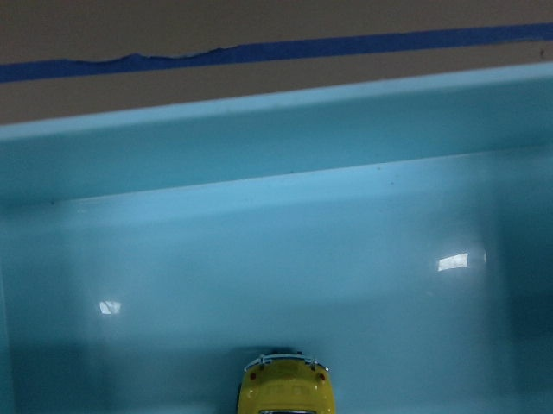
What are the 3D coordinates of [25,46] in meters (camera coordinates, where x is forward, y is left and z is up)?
(0.215, 0.136, 0.087)

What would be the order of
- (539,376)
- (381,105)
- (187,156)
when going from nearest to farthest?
(381,105) → (187,156) → (539,376)

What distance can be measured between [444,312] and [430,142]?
93mm

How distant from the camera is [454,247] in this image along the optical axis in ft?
0.690

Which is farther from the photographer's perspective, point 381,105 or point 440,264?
point 440,264

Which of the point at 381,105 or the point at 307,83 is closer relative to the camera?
the point at 381,105

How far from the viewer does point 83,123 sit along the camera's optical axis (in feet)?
0.366

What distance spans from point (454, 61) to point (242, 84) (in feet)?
0.378

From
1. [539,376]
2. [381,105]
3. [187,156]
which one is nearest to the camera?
[381,105]

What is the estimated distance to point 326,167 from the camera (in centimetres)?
20.5

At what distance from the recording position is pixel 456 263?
210 mm

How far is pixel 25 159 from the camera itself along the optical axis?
13.3cm

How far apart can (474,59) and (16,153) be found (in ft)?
0.714

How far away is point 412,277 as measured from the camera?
0.210 m

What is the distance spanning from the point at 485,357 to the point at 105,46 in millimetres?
262

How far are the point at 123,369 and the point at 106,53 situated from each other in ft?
0.556

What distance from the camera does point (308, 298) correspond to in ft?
0.689

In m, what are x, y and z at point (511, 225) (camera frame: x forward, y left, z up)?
(0.210, -0.124, -0.011)

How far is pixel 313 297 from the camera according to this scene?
21.0cm

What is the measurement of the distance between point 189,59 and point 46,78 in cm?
7.8

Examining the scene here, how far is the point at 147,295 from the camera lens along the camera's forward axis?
21.0 cm

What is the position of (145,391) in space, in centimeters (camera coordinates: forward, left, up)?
(20.8, 6.9, -9.7)
